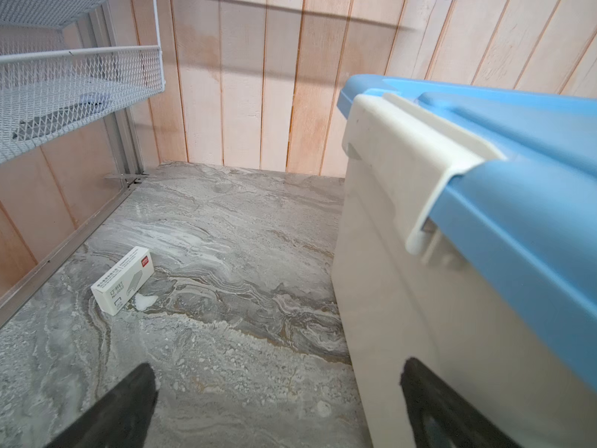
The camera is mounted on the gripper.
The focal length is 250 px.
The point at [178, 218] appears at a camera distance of 32.8 cm.
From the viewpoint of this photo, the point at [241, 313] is 23.3 cm away.
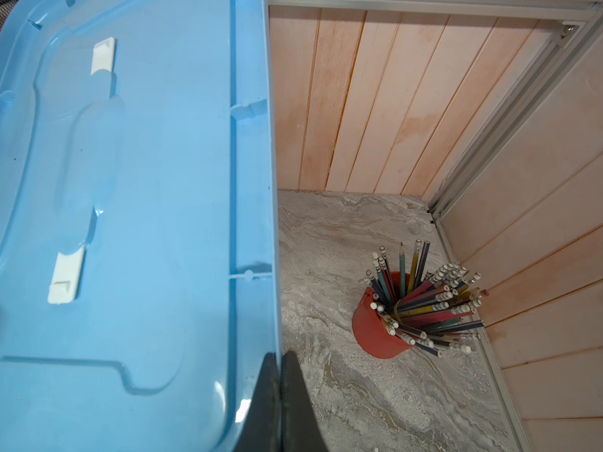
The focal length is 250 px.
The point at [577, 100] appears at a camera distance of 38.7 cm.
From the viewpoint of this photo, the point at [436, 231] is 60.7 cm away.
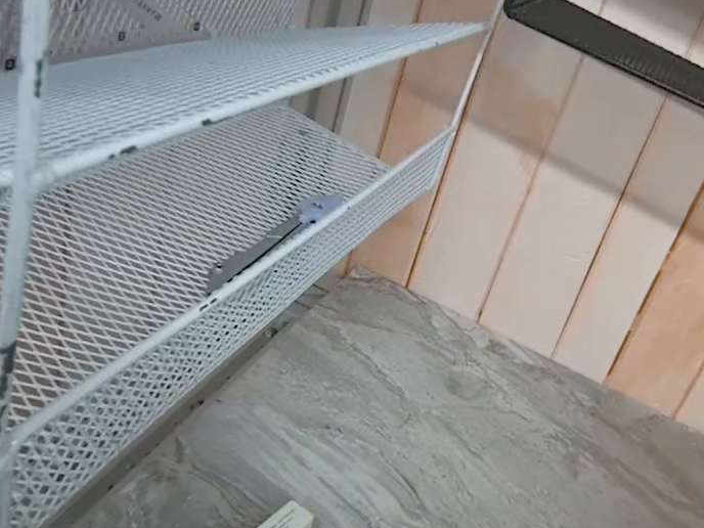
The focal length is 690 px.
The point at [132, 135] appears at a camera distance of 17.3 cm.
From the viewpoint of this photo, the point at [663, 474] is 47.8 cm away.
